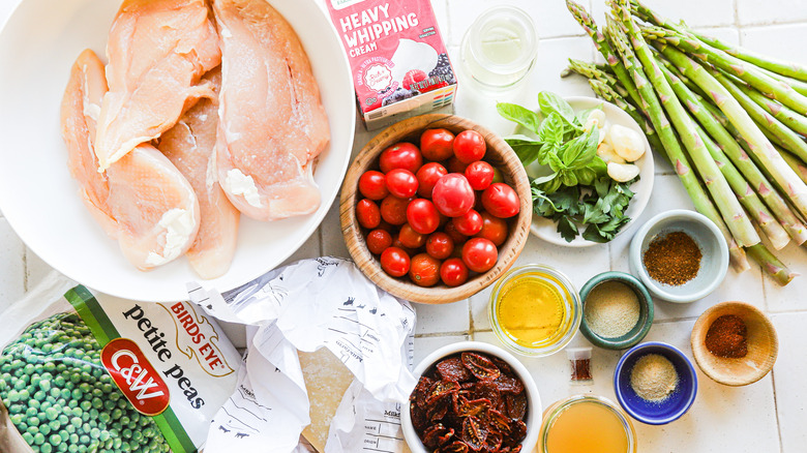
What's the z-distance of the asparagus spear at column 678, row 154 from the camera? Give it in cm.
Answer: 60.9
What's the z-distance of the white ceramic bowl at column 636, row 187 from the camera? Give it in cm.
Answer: 60.6
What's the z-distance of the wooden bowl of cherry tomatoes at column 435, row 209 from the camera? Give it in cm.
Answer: 55.9
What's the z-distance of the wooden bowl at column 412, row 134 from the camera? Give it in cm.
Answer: 58.2
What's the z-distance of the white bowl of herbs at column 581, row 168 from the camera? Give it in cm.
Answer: 58.8
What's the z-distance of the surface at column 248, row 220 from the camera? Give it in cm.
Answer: 54.6
